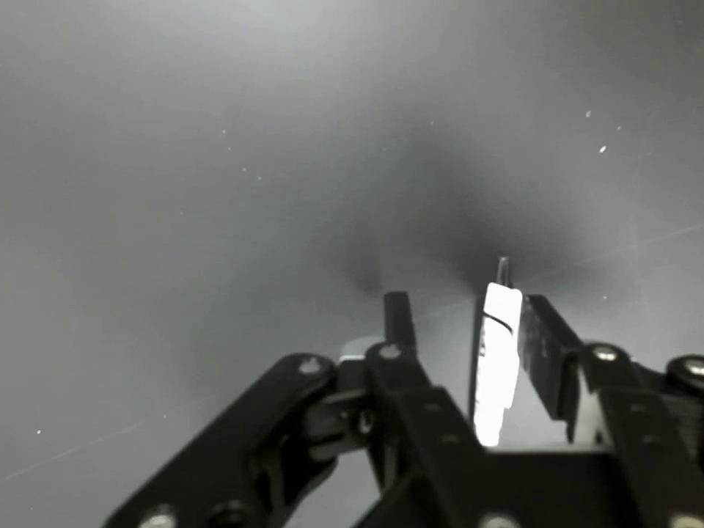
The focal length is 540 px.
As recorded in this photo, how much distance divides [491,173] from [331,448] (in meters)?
0.114

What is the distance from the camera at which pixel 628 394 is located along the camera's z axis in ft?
0.333

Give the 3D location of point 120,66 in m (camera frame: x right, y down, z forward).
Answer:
(-0.080, -0.069, 0.191)

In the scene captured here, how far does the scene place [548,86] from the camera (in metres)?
0.181

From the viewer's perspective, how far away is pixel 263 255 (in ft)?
0.654

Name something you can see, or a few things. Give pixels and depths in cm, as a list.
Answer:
- pen (498, 358): 19.7 cm

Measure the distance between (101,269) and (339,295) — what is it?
0.090 metres

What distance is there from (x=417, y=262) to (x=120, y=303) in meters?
0.113

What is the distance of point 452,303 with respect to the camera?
0.197m

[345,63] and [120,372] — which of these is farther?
[120,372]

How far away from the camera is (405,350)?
12.9cm

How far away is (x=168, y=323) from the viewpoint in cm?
20.7

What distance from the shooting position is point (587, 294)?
0.193 metres

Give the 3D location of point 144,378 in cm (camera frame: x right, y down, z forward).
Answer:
(-8.0, 4.5, 21.2)

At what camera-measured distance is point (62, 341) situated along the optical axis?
0.211 metres

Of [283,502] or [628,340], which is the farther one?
[628,340]

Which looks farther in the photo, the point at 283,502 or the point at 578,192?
the point at 578,192

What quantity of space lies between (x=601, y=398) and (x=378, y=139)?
119mm
